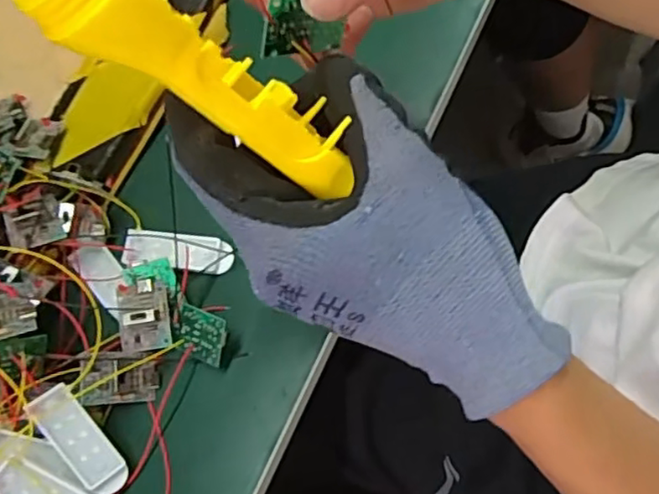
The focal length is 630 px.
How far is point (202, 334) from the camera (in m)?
0.327
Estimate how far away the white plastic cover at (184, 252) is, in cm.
34.7
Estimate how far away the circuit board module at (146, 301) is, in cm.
33.2
